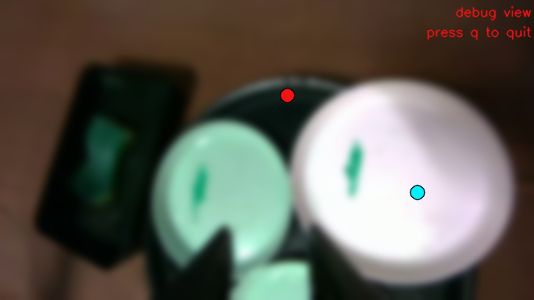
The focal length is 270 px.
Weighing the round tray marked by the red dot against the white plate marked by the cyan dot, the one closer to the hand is the white plate.
